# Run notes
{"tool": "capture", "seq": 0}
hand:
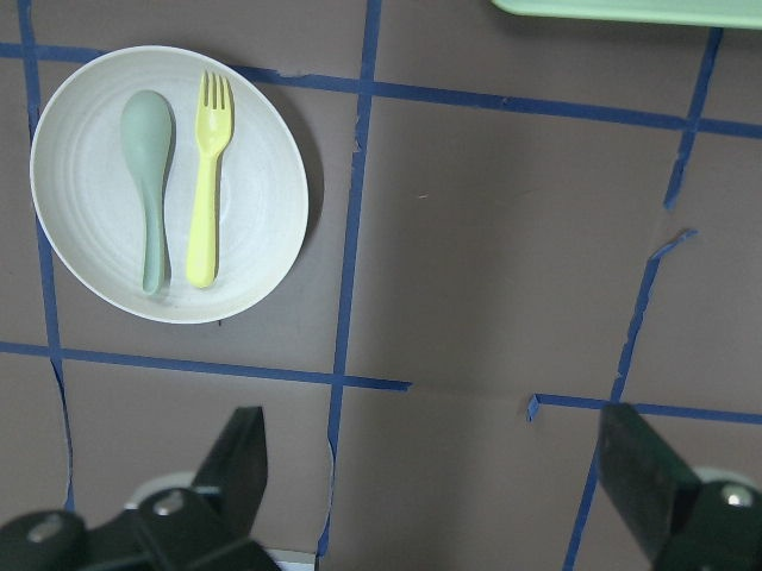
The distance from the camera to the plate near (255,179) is four hundred twenty millimetres.
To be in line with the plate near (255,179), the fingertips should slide one hundred twenty millimetres to the left.
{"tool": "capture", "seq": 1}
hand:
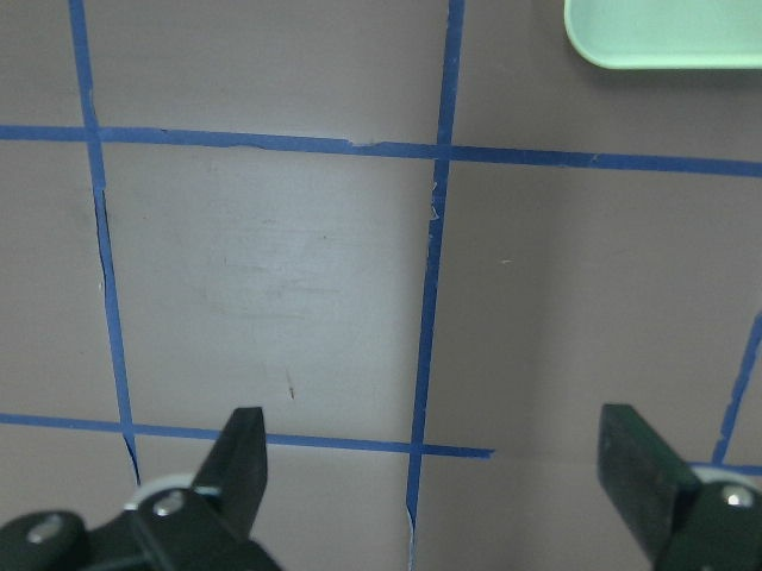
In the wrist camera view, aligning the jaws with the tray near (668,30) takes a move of one hundred fifty-three millimetres to the right and one hundred fifty-three millimetres up.
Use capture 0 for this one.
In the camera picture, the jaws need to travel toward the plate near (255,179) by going up.
